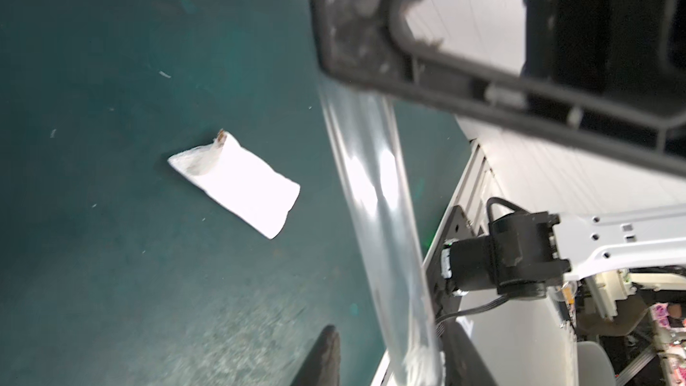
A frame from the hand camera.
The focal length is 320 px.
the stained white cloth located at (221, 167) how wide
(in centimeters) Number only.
4.2
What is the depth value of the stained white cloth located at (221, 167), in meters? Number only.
0.229
